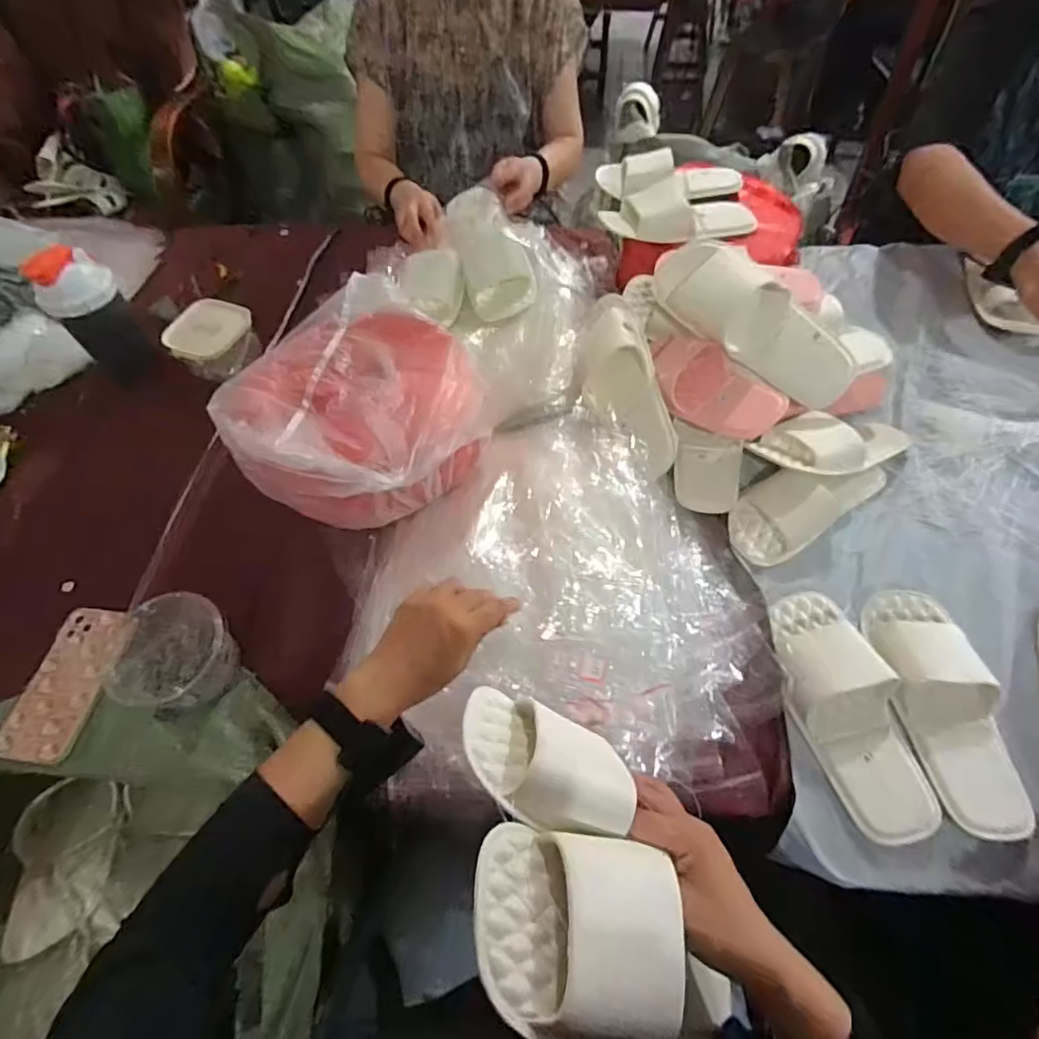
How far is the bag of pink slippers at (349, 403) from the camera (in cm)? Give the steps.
Edge pixels: (267, 497), (457, 338)
Real size across the line of sight ≈ 30.7 cm
Size in the image = √((457 - 267)² + (497 - 338)²) = 248 px
Focal length ≈ 550 px
Depth = focal length × real size / size in the image = 550 × 30.7 / 248 = 68.1 cm
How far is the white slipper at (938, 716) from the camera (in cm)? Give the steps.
Edge pixels: (898, 591), (1015, 842)
Real size across the line of sight ≈ 27.9 cm
Size in the image = √((1015 - 898)² + (842 - 591)²) = 277 px
Depth = focal length × real size / size in the image = 550 × 27.9 / 277 = 55.4 cm
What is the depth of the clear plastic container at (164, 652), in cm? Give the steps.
Edge pixels: (111, 666), (238, 666)
Real size across the line of sight ≈ 13.3 cm
Size in the image = 238 - 111 = 127 px
Depth = focal length × real size / size in the image = 550 × 13.3 / 127 = 57.6 cm
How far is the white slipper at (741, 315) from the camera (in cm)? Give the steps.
Edge pixels: (665, 253), (851, 382)
Real size across the line of sight ≈ 29.2 cm
Size in the image = √((851 - 665)² + (382 - 253)²) = 226 px
Depth = focal length × real size / size in the image = 550 × 29.2 / 226 = 71.1 cm
